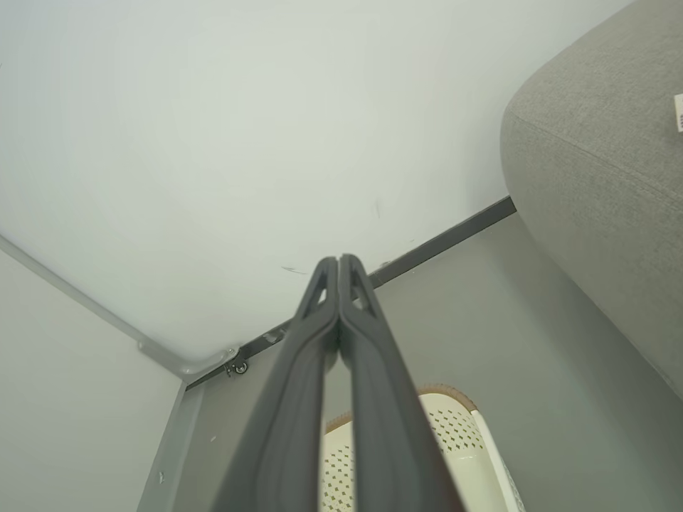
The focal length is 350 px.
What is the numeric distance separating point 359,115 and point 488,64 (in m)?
0.240

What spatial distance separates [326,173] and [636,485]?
69.7cm

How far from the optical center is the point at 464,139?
73.7 centimetres

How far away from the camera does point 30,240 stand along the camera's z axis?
32.92 inches

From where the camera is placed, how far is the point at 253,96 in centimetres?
66.9

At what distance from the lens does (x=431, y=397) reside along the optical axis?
1.490 feet

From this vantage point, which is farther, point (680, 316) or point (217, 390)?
point (217, 390)

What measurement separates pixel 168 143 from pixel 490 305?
2.383 ft

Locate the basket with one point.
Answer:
(463, 434)

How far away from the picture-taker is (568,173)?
0.379 metres

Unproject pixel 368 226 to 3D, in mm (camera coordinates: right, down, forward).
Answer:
(64, -70, 844)

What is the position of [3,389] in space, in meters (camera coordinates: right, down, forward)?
(-0.715, 0.280, 0.663)

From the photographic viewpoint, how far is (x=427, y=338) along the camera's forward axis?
2.421ft

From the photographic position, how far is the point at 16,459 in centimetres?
61.5

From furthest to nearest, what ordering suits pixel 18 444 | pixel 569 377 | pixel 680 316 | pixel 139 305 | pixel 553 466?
1. pixel 139 305
2. pixel 18 444
3. pixel 569 377
4. pixel 553 466
5. pixel 680 316

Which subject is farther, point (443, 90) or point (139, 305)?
point (139, 305)

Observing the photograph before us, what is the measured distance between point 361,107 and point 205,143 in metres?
0.321

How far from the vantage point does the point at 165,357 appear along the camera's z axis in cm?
102.9

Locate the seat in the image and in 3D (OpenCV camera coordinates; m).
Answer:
(634, 199), at (0.238, -0.046, 0.297)
